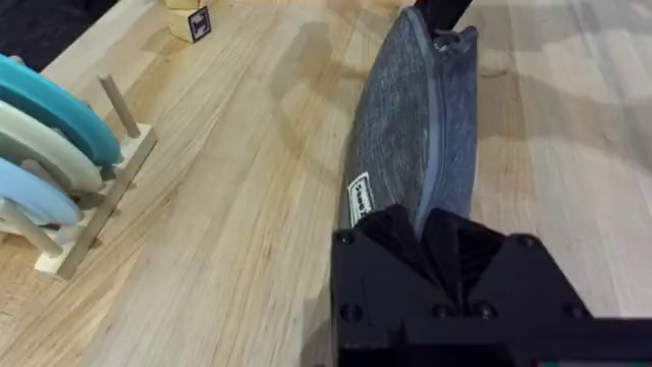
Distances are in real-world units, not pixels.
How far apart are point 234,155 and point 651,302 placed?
0.318 meters

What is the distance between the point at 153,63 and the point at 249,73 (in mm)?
95

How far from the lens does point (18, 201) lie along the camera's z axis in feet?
0.612

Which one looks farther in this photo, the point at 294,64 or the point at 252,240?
the point at 294,64

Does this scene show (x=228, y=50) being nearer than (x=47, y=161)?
No

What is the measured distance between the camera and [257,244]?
25.8 cm

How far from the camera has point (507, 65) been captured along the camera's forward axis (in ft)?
1.319

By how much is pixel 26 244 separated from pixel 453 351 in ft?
0.913

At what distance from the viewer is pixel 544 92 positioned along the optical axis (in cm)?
37.9

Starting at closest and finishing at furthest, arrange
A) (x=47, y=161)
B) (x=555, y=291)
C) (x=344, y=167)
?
(x=555, y=291) → (x=47, y=161) → (x=344, y=167)

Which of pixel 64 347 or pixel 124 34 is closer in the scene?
pixel 64 347

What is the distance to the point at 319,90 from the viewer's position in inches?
14.08

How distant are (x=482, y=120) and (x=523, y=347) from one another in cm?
29.8

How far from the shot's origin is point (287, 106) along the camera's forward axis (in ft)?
1.120

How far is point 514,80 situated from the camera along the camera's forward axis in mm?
388

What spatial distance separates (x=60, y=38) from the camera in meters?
1.624

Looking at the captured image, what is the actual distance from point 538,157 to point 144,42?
398mm

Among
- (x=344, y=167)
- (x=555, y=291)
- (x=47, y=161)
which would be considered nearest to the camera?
(x=555, y=291)

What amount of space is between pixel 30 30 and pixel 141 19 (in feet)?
5.695

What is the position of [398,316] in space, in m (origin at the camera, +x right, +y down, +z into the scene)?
(0.021, 0.036, 0.105)

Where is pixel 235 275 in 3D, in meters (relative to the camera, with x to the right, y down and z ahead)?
(-0.057, 0.058, 0.244)

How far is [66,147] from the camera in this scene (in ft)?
0.644

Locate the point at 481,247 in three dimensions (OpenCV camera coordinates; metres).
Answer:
(0.056, 0.021, 0.131)
